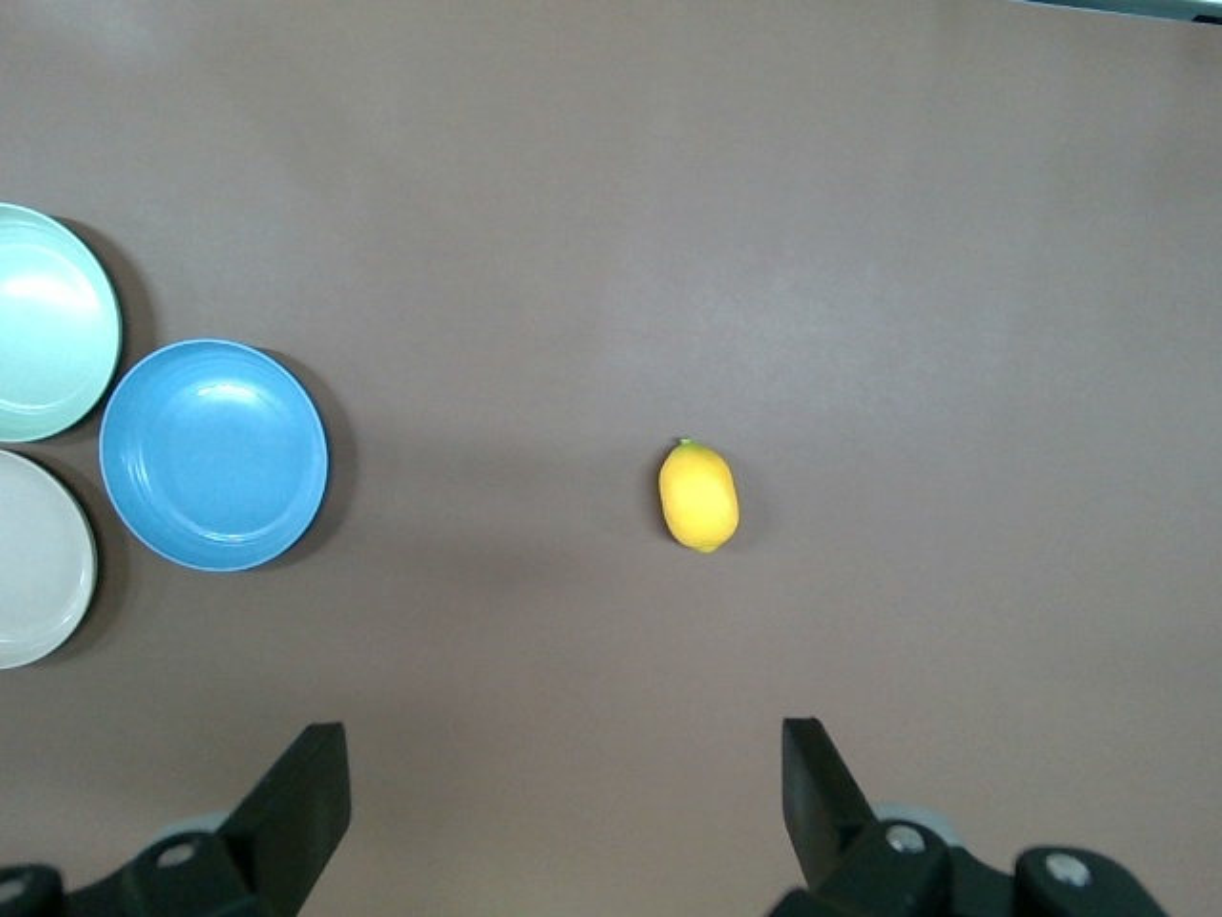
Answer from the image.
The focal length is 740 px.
(1) Identify which is larger in the physical world, the lemon or the blue plate at pixel (214,440).
Solution: blue plate
(2) On the screen, to get to the mint-green plate at pixel (62,325), which vertical direction does the lemon need to take?
Solution: up
(3) Which way across the photo must the lemon be dragged so that it reaches the mint-green plate at pixel (62,325)? Answer right or left.
Solution: left
